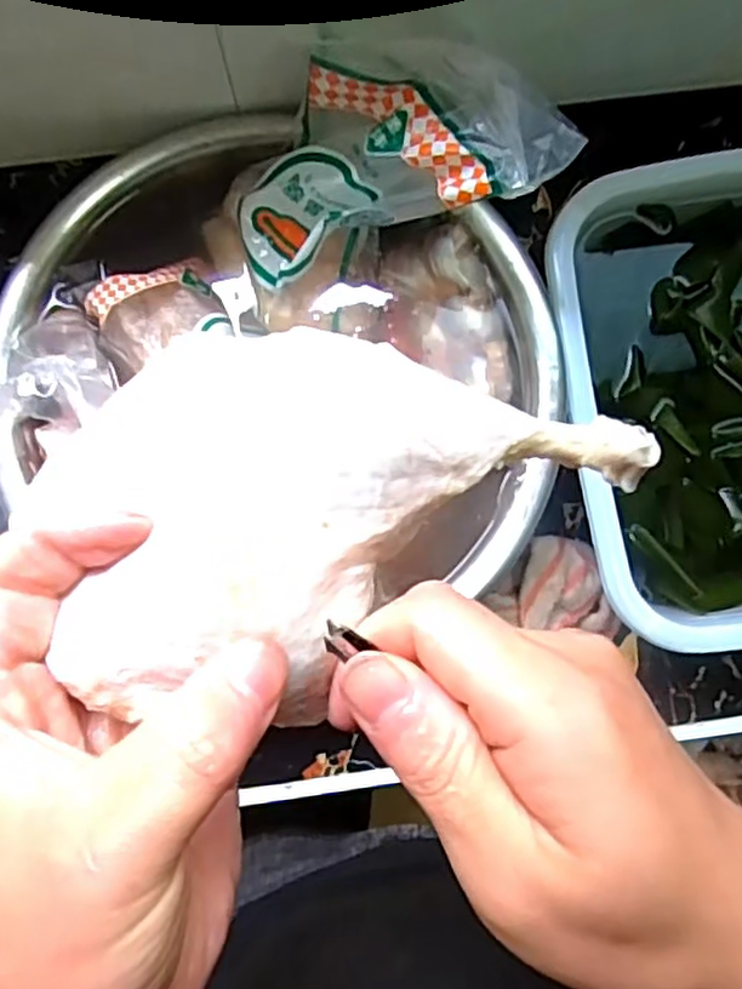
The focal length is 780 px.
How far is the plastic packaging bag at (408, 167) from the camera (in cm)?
44.4
